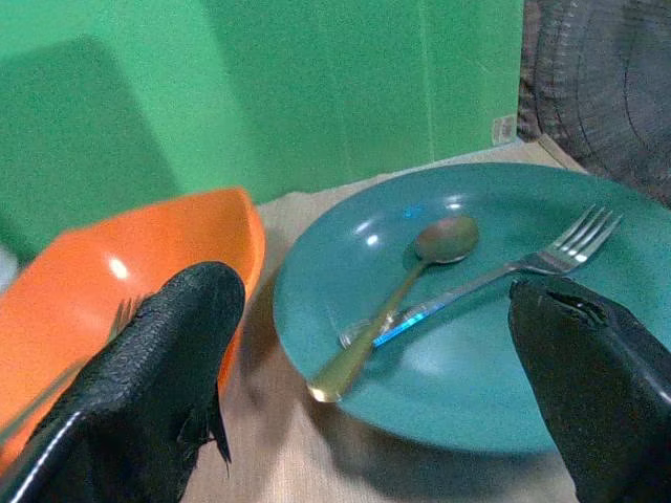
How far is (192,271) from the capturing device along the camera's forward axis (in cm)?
8.7

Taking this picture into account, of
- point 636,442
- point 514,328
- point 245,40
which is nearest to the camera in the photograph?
point 636,442

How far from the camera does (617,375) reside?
64 mm

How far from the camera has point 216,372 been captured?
0.287ft

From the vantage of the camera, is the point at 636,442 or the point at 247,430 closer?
the point at 636,442

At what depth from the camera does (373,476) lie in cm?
18.8

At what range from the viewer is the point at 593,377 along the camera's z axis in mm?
70

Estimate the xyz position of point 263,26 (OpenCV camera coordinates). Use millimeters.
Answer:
(-60, -176, 328)

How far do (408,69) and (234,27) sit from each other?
145 mm

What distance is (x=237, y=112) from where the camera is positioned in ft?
1.194

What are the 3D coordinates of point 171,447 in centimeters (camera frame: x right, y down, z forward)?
(-2.7, 3.2, 6.8)

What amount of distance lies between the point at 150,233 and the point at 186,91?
12.9cm

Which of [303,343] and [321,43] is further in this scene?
[321,43]

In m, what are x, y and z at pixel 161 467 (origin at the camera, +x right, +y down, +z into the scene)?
(-0.028, 0.034, 0.066)

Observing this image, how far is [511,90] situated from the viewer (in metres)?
0.378

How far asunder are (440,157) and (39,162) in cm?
36.6

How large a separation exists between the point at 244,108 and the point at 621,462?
359mm

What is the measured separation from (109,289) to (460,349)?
241 millimetres

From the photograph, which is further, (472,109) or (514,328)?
(472,109)

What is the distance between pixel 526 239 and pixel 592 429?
0.226m

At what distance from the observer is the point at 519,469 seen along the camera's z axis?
0.576ft

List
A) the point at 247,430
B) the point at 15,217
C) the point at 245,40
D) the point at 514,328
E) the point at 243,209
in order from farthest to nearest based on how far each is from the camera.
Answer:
1. the point at 15,217
2. the point at 245,40
3. the point at 243,209
4. the point at 247,430
5. the point at 514,328

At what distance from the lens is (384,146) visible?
1.295 feet
